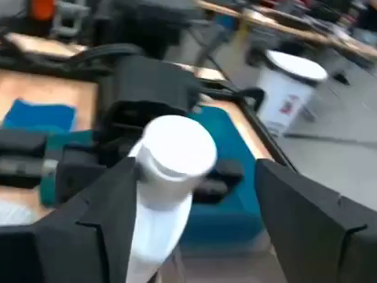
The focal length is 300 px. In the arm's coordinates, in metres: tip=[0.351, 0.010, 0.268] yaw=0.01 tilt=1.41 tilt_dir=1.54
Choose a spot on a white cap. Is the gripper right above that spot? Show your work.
White cap: pixel (174, 147)
Going straight down, the gripper lands at: (201, 170)
Error right in the picture ≈ -0.012 m
Error up in the picture ≈ 0.002 m
Picture right, in the arm's axes = (cos(yaw), sin(yaw)) = (cos(0.01), sin(0.01)) = (1.000, 0.010)
Picture up, in the arm's axes = (-sin(yaw), cos(yaw)) = (-0.010, 1.000)
Move = error right × picture right + error up × picture up = -0.012 × (1.000, 0.010) + 0.002 × (-0.010, 1.000) = (-0.012, 0.002) m
Goal = tip + move = (0.351, 0.010) + (-0.012, 0.002) = (0.339, 0.012) m
Length of the move = √((-0.012)² + 0.002²) = 0.012 m
Lined up (within 0.02 m)? 0.012 < 0.02, so yes
